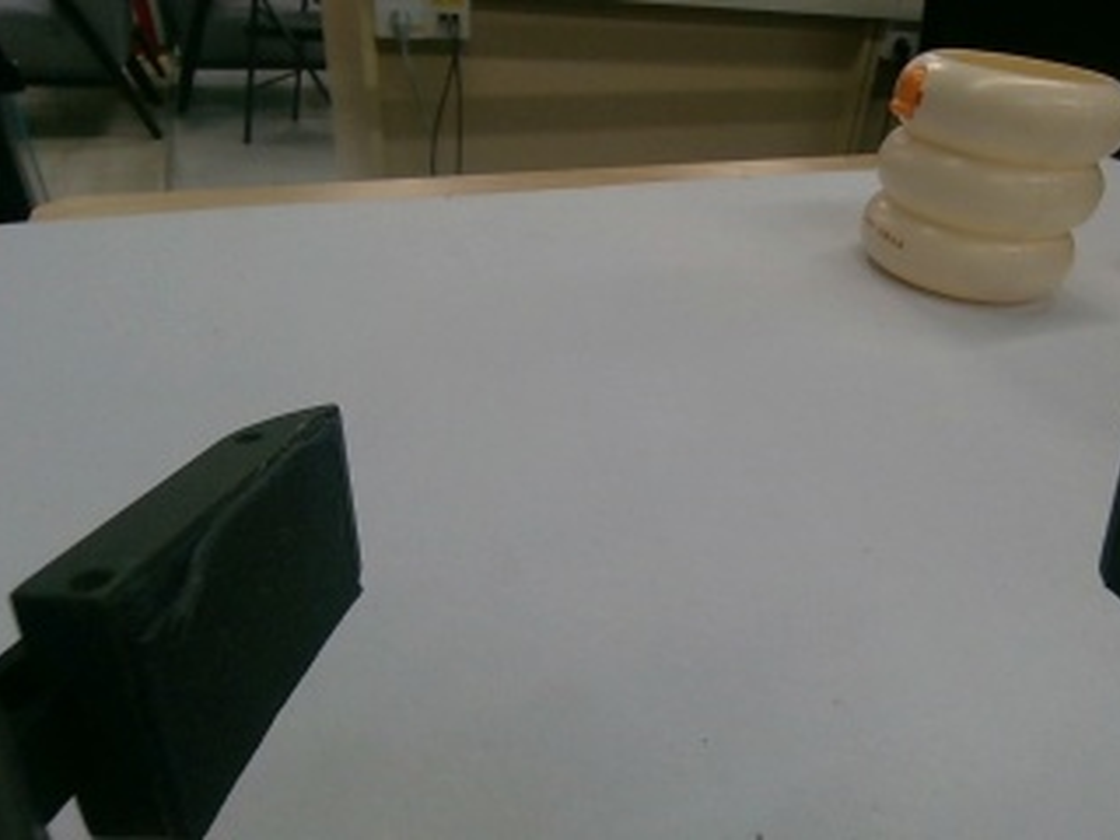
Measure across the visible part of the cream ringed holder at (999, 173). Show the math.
Real span: about 10.2 cm
Edges: (879, 151), (1101, 202)
Span in the image = sqrt((1101 - 879)^2 + (202 - 151)^2) = 228 px
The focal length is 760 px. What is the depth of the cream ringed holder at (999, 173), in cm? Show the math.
Depth = focal length * real span / span in the image = 760 * 10.2 / 228 = 34.0 cm
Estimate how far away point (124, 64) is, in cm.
292.3
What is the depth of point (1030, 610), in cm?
19.4
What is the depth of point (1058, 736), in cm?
16.3
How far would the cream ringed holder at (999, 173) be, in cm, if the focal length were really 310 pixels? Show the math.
Depth = focal length * real span / span in the image = 310 * 10.2 / 228 = 13.9 cm
